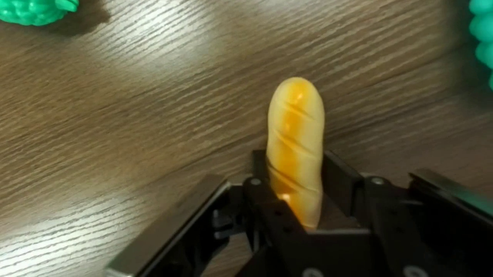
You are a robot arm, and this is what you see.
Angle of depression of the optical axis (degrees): 77
